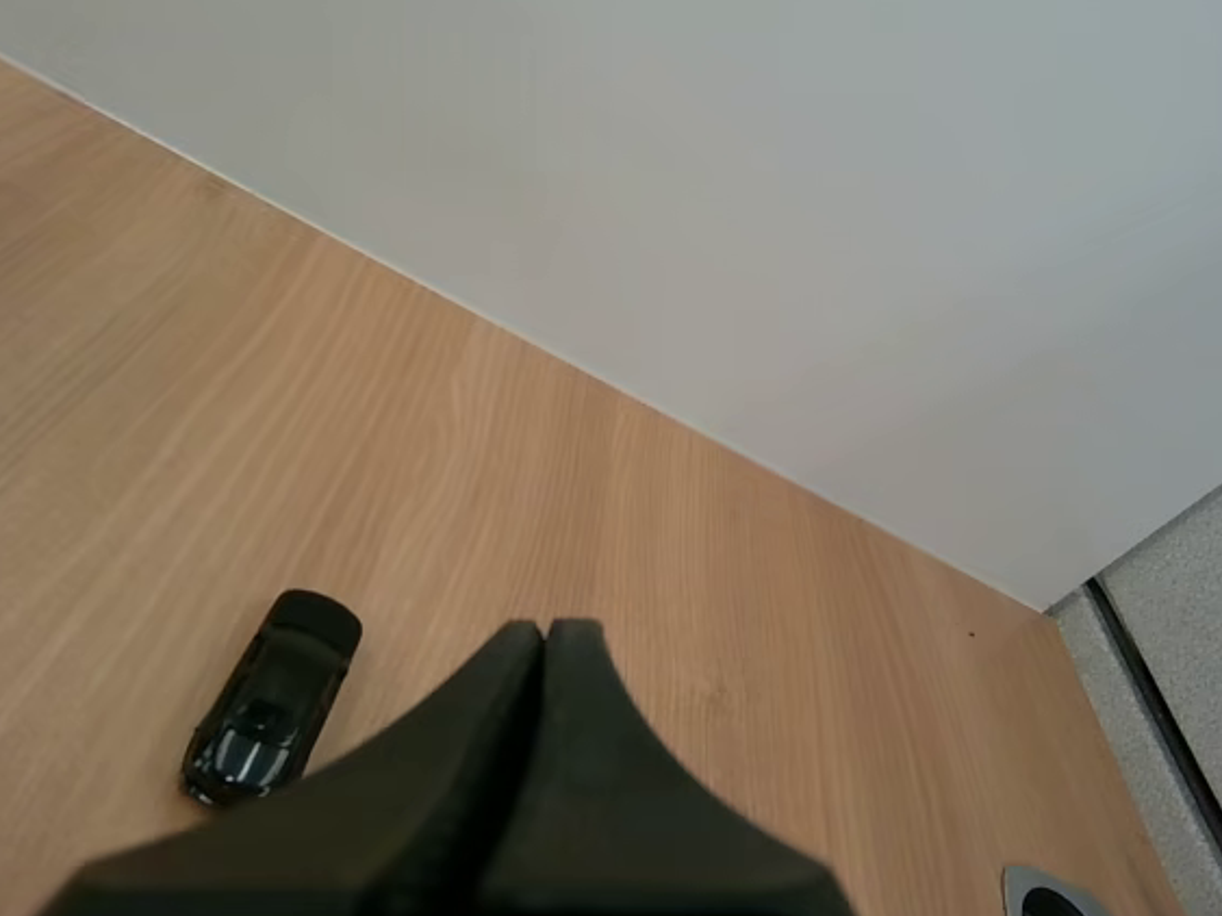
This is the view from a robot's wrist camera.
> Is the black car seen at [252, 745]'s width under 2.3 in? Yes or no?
Yes
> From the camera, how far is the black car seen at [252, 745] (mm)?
208 mm
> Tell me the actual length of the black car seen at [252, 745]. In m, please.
0.061 m
